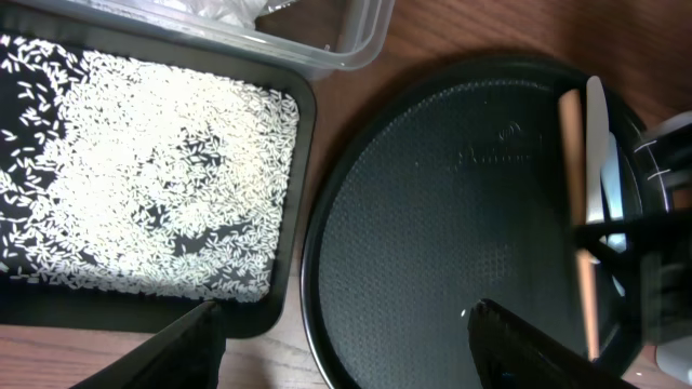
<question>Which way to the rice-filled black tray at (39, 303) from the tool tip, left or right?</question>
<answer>Hmm, left.</answer>
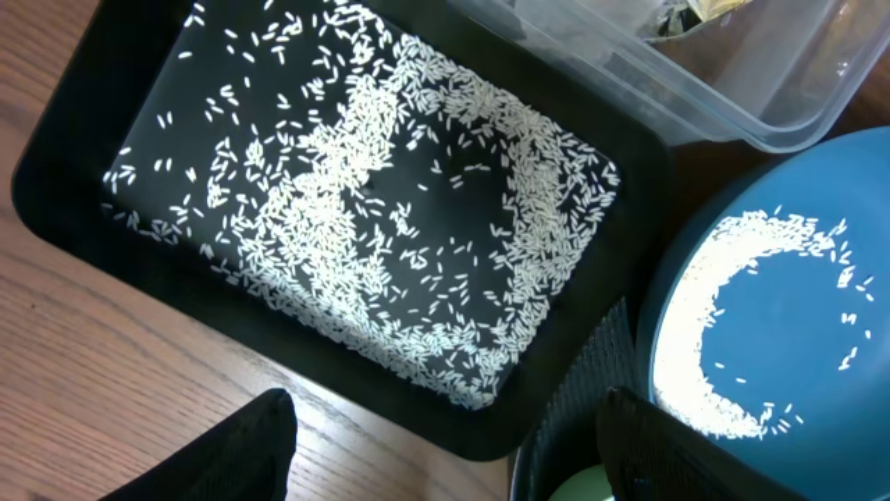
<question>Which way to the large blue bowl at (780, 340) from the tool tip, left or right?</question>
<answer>Hmm, right.</answer>
